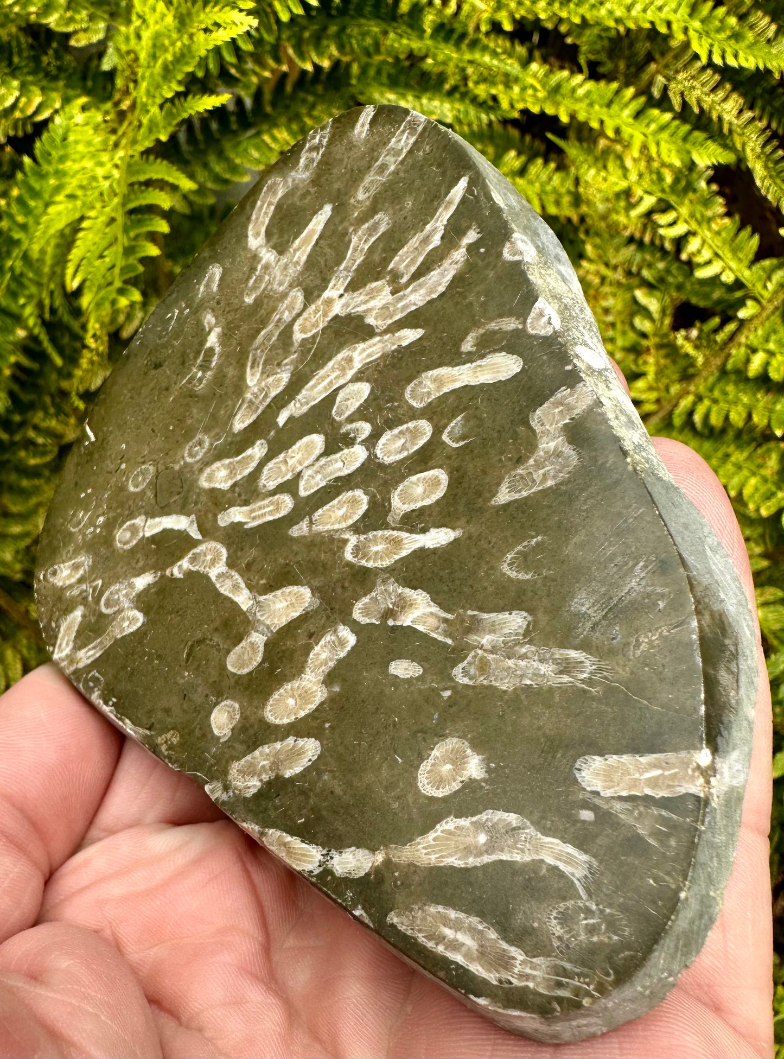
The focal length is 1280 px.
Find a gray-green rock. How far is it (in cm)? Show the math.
Location: (418, 583)
Endpoints: (247, 196), (614, 1022)
Span in pixels = √((614 - 247)² + (1022 - 196)²) = 904 px
Actual span ≈ 11.5 cm
Distance from the camera = focal length × actual span / span in pixels = 1280 × 11.5 / 904 = 16.3 cm
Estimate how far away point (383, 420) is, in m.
0.169
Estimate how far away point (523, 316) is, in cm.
16.0
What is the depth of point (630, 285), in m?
0.227
